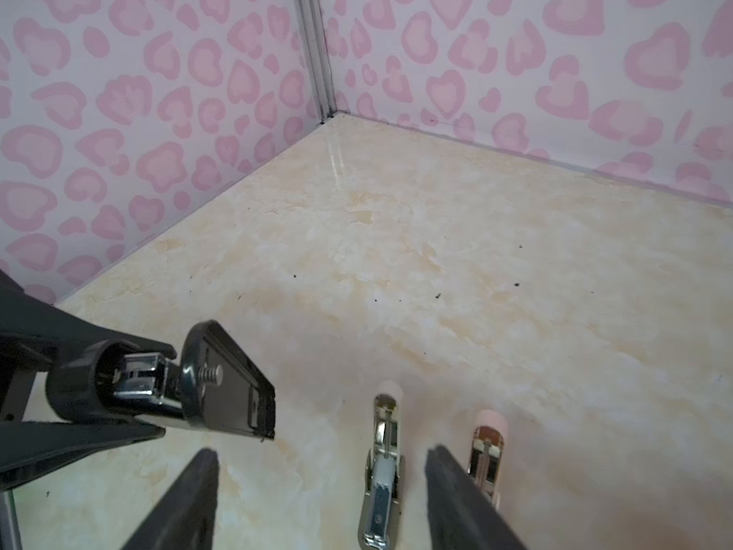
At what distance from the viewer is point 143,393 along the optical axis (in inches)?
4.97

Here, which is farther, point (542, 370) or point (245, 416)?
point (542, 370)

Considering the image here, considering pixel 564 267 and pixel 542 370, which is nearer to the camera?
pixel 542 370

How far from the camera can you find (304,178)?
0.616 metres

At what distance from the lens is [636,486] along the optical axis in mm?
290

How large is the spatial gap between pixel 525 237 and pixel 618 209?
11.1 cm

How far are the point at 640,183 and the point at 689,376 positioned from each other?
0.863ft

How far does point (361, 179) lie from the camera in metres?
0.586

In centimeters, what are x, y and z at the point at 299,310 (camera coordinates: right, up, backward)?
(-8.1, -3.9, -42.7)

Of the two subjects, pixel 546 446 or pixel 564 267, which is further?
pixel 564 267

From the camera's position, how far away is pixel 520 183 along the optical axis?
1.724ft

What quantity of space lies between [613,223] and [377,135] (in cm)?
38.9

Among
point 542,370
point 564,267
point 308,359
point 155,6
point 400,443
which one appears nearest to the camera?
point 400,443

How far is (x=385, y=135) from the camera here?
2.205 ft

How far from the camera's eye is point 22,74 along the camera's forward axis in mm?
427

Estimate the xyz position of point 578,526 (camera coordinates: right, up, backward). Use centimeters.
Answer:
(14.1, -15.8, -27.7)

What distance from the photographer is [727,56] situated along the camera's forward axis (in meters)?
0.407

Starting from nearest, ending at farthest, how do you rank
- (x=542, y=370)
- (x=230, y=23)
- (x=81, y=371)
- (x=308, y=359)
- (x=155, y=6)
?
(x=81, y=371) < (x=542, y=370) < (x=308, y=359) < (x=155, y=6) < (x=230, y=23)

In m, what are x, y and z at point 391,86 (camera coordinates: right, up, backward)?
(0.044, 0.331, -0.683)

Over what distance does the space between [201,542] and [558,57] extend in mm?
592

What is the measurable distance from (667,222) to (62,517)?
66.8 cm

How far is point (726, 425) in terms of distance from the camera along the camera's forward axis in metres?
0.311

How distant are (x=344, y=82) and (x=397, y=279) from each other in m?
0.504
